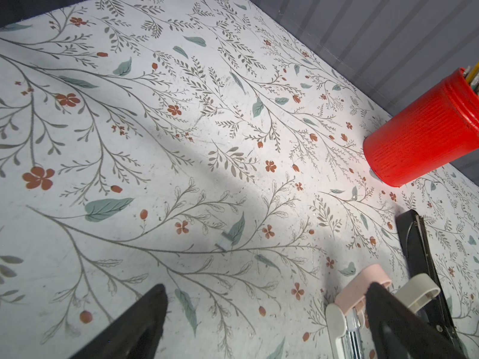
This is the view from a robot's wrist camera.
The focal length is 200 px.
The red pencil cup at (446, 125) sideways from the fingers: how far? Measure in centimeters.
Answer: Right: 24.0 cm
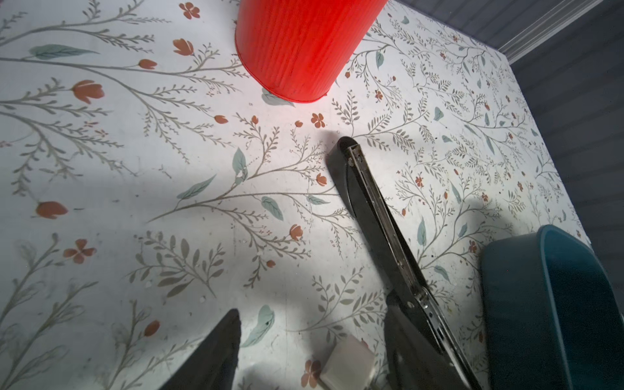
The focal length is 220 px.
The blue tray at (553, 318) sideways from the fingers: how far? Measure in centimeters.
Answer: Right: 21.3 cm
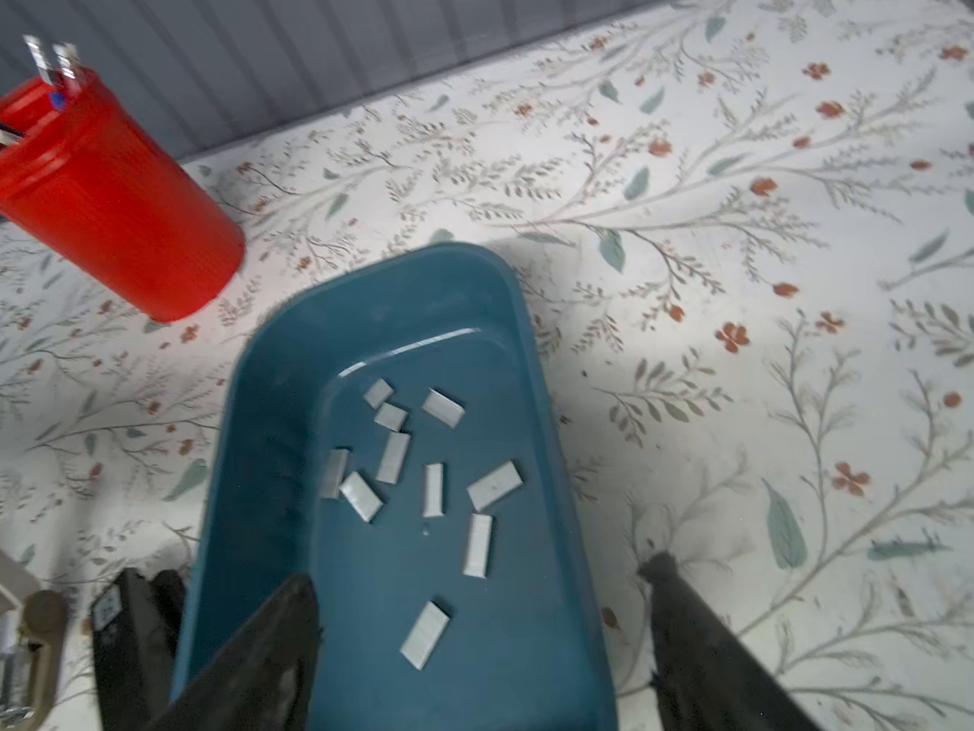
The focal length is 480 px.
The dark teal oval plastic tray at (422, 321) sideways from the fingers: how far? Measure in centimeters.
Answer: Left: 3.6 cm
